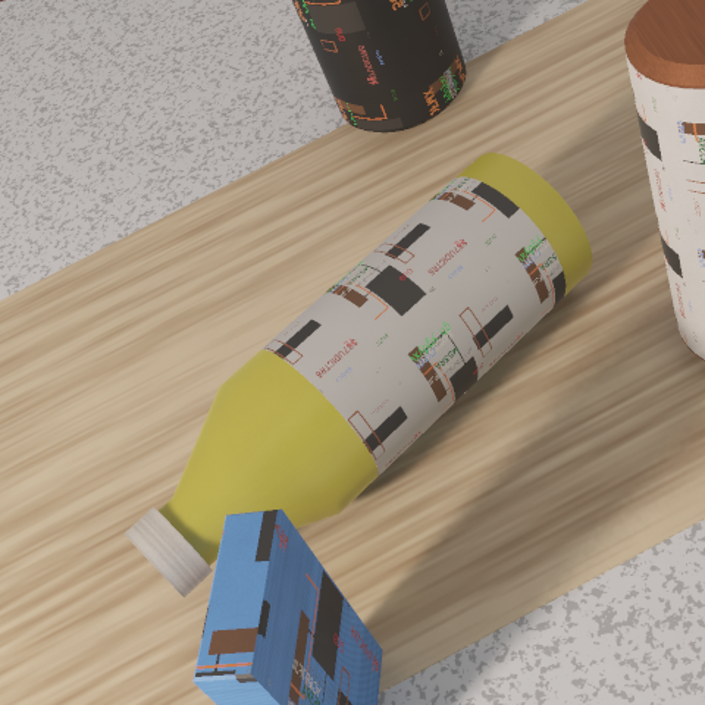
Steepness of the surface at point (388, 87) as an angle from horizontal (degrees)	90
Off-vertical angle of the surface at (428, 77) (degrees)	0
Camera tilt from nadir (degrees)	45
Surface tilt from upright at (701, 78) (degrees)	44
